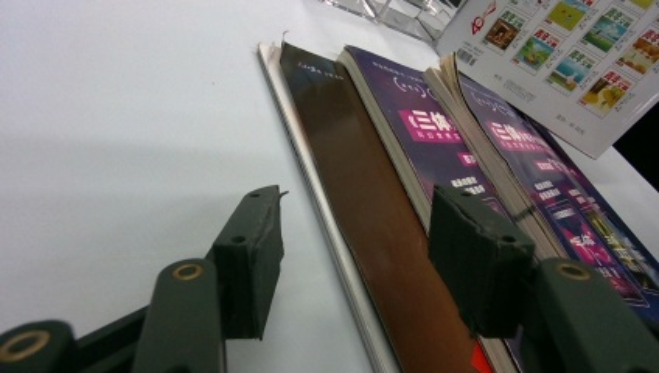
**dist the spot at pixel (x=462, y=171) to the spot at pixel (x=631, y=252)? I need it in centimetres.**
13.3 centimetres

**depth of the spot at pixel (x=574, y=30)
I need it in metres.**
0.305 metres

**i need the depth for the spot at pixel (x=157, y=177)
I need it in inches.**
4.5 inches

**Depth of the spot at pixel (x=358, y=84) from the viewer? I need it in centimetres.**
20.4 centimetres

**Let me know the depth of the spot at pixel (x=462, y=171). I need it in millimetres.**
195 millimetres

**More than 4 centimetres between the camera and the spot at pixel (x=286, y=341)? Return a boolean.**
true

